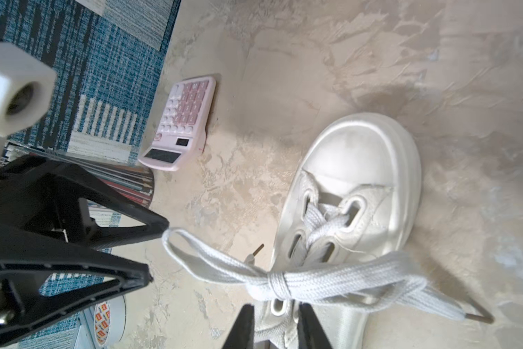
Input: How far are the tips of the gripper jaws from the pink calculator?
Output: 31.7 cm
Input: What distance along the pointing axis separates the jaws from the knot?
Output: 4.4 cm
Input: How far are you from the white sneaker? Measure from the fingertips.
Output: 5.9 cm
